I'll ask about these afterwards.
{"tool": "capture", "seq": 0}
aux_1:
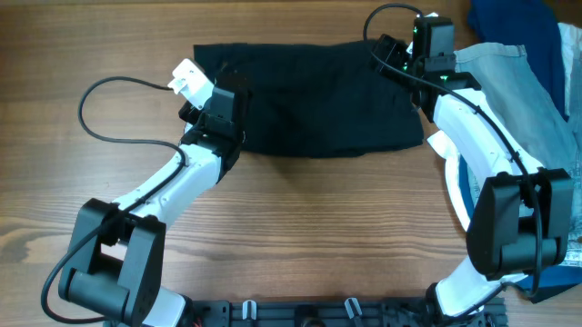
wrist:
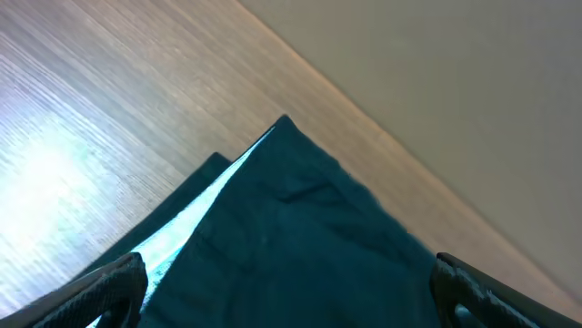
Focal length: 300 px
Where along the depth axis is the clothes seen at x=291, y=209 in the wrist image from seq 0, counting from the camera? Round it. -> 28 cm
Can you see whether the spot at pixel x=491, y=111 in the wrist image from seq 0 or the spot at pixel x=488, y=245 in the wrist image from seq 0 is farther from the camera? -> the spot at pixel x=488, y=245 in the wrist image from seq 0
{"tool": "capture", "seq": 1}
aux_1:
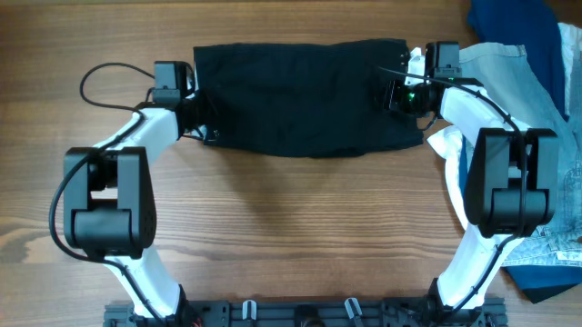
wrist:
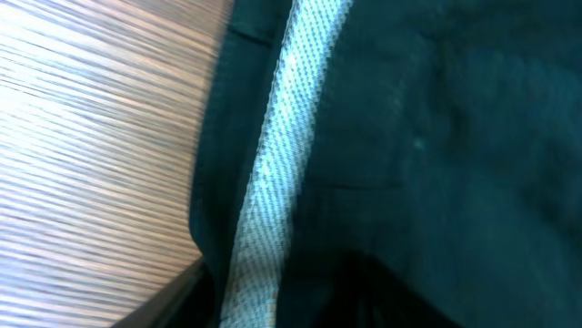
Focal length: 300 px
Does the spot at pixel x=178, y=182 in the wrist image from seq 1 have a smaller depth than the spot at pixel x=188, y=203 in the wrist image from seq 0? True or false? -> true
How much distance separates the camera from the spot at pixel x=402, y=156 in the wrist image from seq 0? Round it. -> 39 cm
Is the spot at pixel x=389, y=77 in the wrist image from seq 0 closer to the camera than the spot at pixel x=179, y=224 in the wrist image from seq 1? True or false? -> false
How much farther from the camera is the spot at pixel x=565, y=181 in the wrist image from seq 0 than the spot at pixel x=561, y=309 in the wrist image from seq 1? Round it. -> 15 cm
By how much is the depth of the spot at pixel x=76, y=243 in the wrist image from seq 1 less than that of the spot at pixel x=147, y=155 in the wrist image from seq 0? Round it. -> 16 cm
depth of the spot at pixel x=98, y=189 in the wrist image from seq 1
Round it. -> 9 cm
